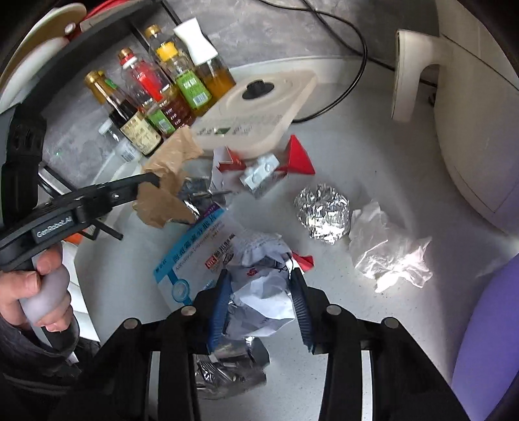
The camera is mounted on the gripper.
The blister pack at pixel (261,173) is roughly 2.9 centimeters across.
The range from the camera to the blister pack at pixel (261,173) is 19.6 centimeters.
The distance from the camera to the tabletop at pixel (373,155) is 17.9 centimeters.
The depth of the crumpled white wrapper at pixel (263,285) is 10.8 centimeters.
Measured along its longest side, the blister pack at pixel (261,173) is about 4.3 centimeters.
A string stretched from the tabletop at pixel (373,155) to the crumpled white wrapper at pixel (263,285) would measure 17.4 centimeters.
